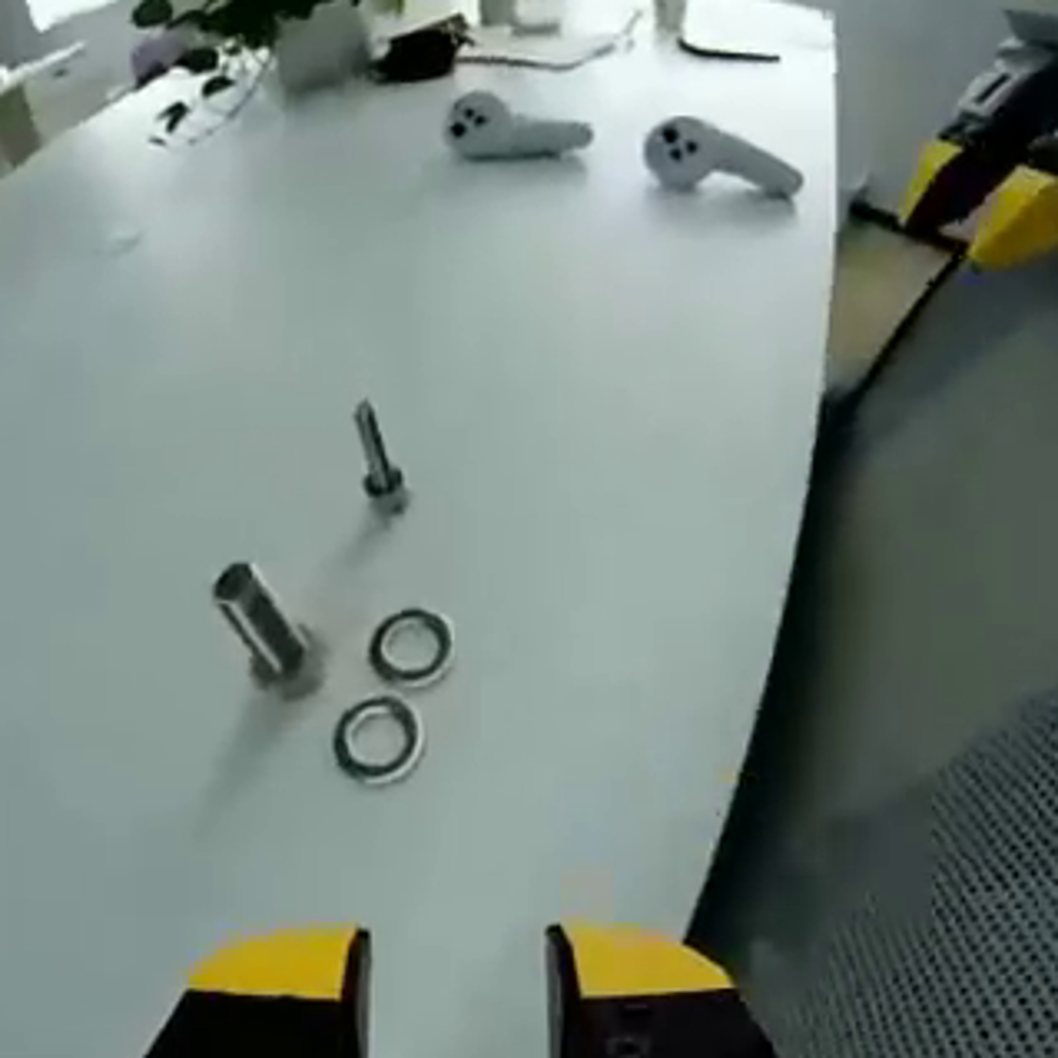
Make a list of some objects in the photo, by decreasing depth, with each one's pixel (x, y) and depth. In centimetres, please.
white vr controller: [479, 127]; 49.8 cm
white vr controller: [681, 154]; 45.6 cm
small metal screw: [383, 479]; 31.0 cm

